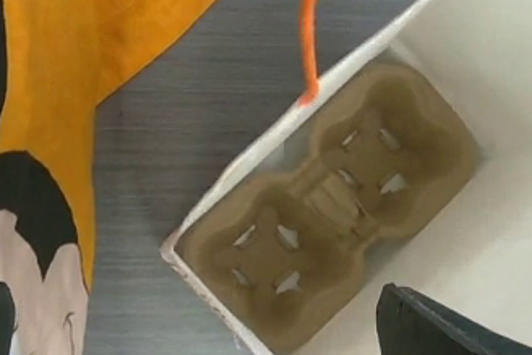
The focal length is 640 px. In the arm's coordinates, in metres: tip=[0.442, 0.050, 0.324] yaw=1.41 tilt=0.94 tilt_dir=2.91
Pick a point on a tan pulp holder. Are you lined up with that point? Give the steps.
Tan pulp holder: at (279, 248)
Spot straight below the gripper: (156, 269)
Gap right in the picture ≈ 0.090 m
Gap up in the picture ≈ 0.015 m
Picture right, in the arm's axes = (cos(yaw), sin(yaw)) = (cos(1.41), sin(1.41)) = (0.160, 0.987)
Picture up, in the arm's axes = (-sin(yaw), cos(yaw)) = (-0.987, 0.160)
Move = gap right * picture right + gap up * picture up = 0.090 * (0.160, 0.987) + 0.015 * (-0.987, 0.160) = (0.000, 0.091) m
Target = tip + move = (0.442, 0.050) + (0.000, 0.091) = (0.442, 0.141) m
Length of the move = sqrt(0.000^2 + 0.091^2) = 0.091 m
Lined up (within 0.02 m)? 0.091 >= 0.02, so no
